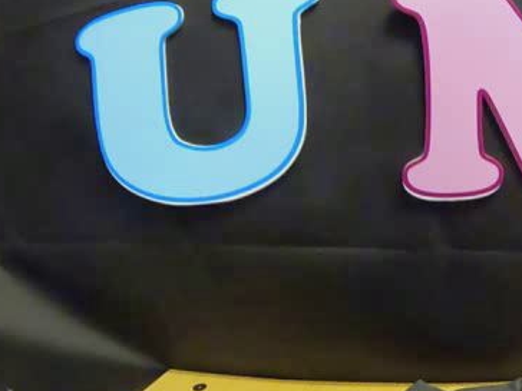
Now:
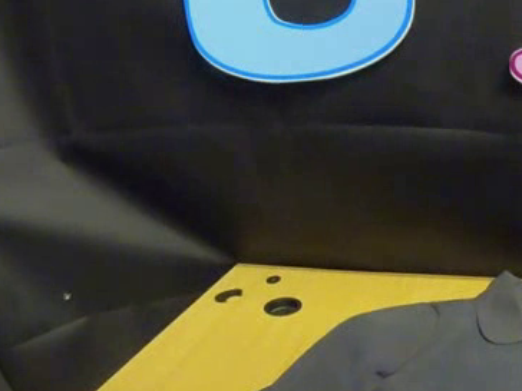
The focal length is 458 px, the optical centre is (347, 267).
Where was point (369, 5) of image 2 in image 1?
[263, 122]
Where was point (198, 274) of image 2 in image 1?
[132, 377]
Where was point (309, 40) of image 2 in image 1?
[208, 161]
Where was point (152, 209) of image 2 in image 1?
[83, 316]
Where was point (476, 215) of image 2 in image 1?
[385, 325]
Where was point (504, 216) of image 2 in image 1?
[412, 325]
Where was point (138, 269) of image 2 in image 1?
[74, 371]
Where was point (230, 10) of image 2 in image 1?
[136, 129]
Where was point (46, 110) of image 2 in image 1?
out of view
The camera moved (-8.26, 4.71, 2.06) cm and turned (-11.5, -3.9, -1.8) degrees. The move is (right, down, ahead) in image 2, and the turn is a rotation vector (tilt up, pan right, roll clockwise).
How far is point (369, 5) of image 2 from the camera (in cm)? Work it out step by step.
In image 1: (263, 122)
Lens distortion: too large to triangulate
Depth ≈ 45.0 cm
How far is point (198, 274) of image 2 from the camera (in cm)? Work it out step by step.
In image 1: (132, 377)
Lens distortion: too large to triangulate
Depth ≈ 77.0 cm
